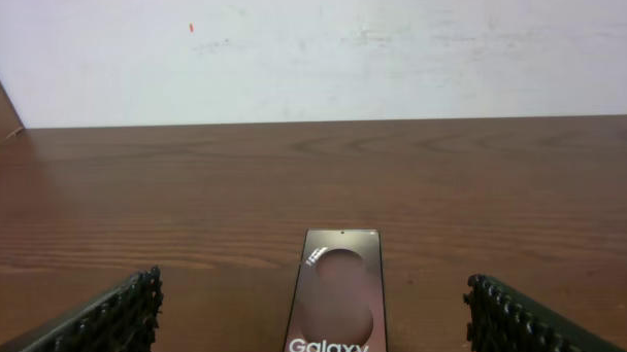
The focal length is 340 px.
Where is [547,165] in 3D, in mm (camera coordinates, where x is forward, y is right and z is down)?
(465, 333, -15)

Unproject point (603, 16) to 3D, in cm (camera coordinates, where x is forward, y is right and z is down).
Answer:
(52.5, 47.1, -25.9)

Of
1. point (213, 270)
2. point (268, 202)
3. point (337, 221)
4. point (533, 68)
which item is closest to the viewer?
point (213, 270)

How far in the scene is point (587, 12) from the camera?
52.2cm

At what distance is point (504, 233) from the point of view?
1.142ft

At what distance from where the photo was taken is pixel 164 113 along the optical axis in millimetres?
609

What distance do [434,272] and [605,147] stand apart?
0.41 m

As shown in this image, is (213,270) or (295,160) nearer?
(213,270)

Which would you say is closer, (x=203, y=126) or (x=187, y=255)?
(x=187, y=255)

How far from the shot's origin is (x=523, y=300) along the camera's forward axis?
0.245 feet

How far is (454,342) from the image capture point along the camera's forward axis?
25.0 cm

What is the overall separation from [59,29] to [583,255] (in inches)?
30.20

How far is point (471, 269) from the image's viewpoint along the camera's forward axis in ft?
1.01

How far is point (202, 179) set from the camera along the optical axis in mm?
458

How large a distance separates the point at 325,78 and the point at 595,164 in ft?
1.39

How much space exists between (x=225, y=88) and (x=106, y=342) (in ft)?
1.82

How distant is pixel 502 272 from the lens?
11.96 inches

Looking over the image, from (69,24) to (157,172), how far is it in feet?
0.95

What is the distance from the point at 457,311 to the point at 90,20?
2.104ft

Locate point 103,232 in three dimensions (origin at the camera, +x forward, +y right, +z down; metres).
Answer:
(0.373, -0.231, 0.062)

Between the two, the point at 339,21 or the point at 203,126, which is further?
the point at 203,126

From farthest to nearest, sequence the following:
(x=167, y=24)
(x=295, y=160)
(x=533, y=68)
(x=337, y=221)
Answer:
(x=533, y=68)
(x=167, y=24)
(x=295, y=160)
(x=337, y=221)

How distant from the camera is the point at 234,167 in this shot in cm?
48.5
